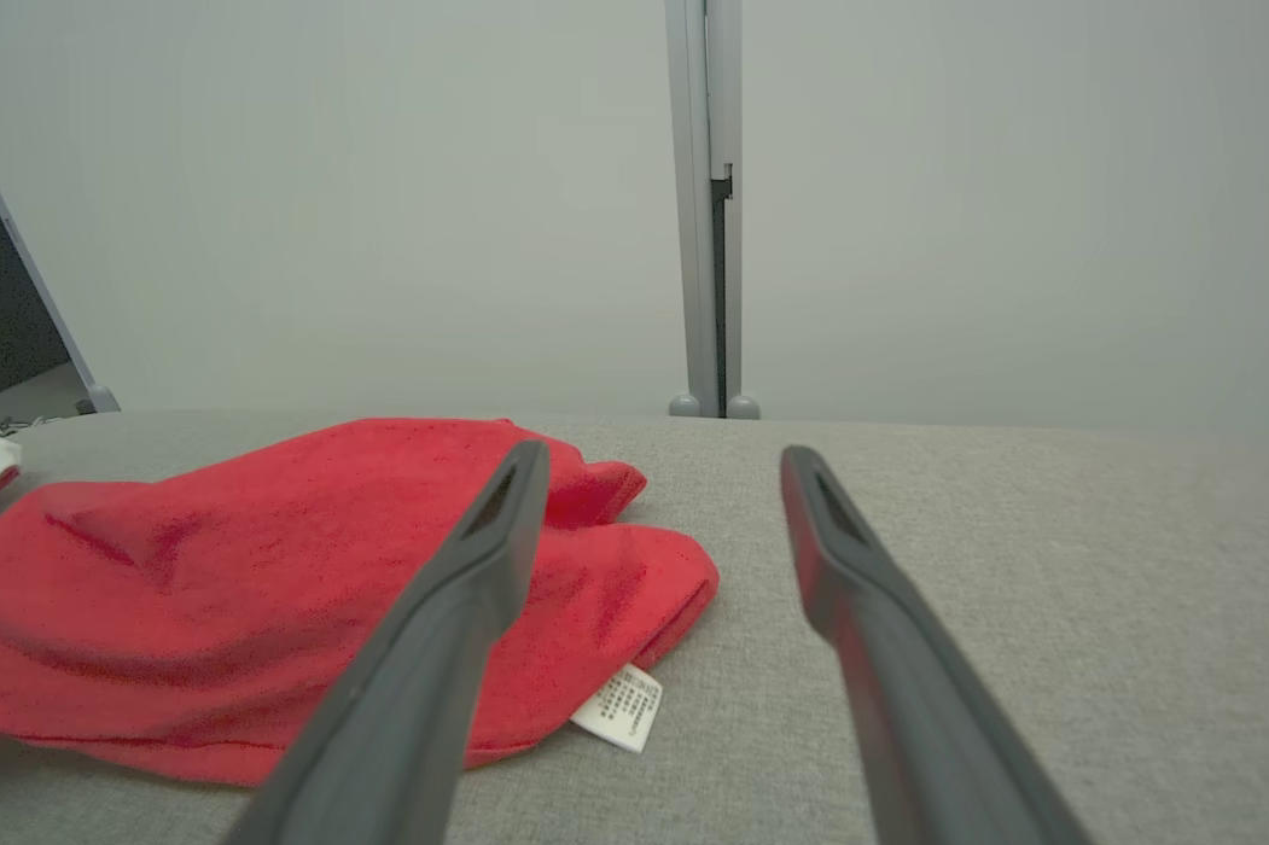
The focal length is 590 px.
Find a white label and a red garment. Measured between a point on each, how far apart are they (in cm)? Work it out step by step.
White label: pixel (618, 710), depth ~ 20.6 cm
Red garment: pixel (184, 680), depth ~ 19.3 cm
Difference across the image ~ 14.7 cm
Depth difference = 20.6 - 19.3 = 1.3 cm
Distance = sqrt(difference across the image**2 + depth difference**2) = sqrt(14.7**2 + 1.3**2) = 14.8 cm
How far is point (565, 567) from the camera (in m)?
0.220
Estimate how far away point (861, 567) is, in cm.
7.8
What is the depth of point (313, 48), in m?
0.606
